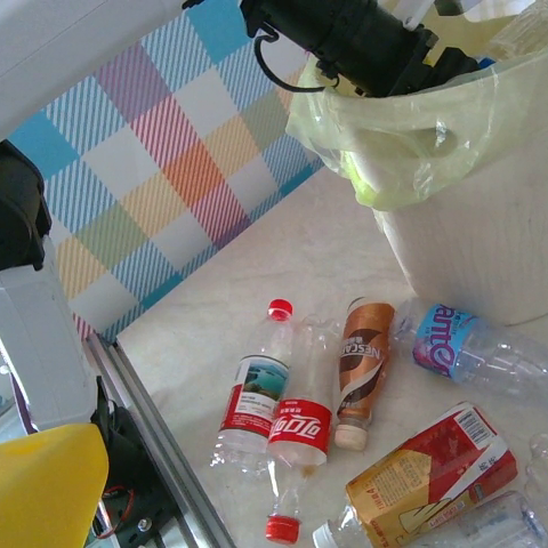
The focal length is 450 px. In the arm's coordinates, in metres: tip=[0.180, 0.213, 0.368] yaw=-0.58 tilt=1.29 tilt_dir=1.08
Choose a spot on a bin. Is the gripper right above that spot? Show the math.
Bin: pixel (508, 206)
Going straight down, the gripper lands: below the picture
Gap right in the picture ≈ 0.104 m
Gap up in the picture ≈ 0.258 m
Picture right, in the arm's axes = (cos(yaw), sin(yaw)) = (cos(-0.58), sin(-0.58)) = (0.836, -0.548)
Picture up, in the arm's axes = (-sin(yaw), cos(yaw)) = (0.548, 0.836)
Move = gap right * picture right + gap up * picture up = 0.104 * (0.836, -0.548) + 0.258 * (0.548, 0.836) = (0.228, 0.159) m
Target = tip + move = (0.180, 0.213) + (0.228, 0.159) = (0.408, 0.372) m
Distance to move = sqrt(0.228^2 + 0.159^2) = 0.278 m
Lined up (within 0.02 m)? 0.278 >= 0.02, so no
